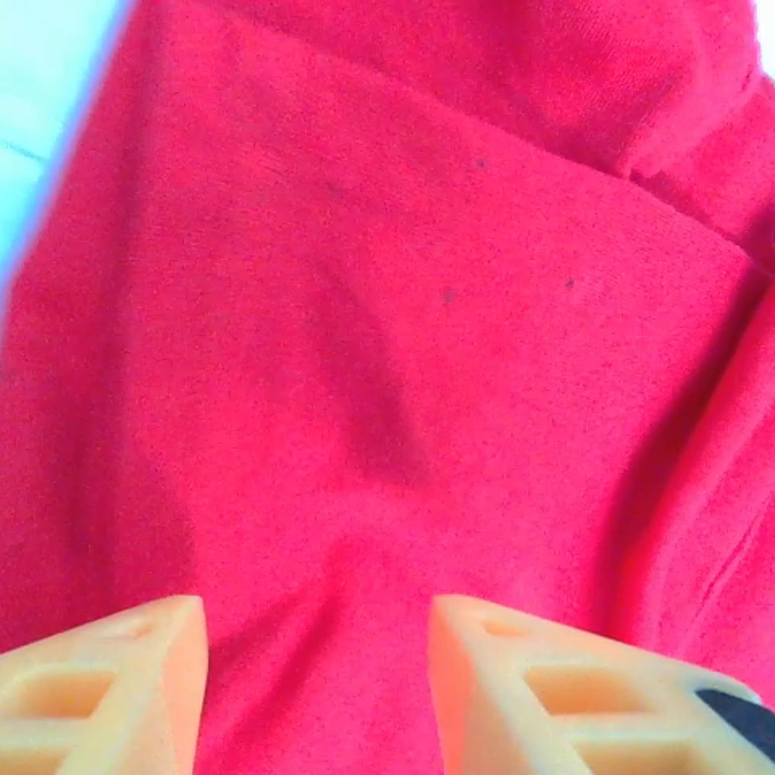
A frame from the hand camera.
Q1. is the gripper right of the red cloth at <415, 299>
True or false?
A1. false

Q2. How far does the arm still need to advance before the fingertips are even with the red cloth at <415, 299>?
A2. 4.1 cm

